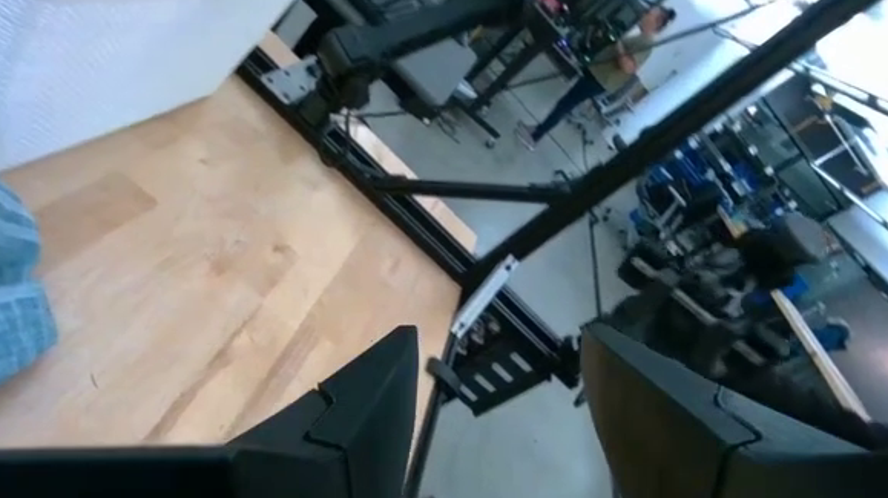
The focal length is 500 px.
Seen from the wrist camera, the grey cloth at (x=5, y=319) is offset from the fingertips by 11.3 inches to the left.
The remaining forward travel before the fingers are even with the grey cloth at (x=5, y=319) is 6.9 inches.
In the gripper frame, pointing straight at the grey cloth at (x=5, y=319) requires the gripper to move down.
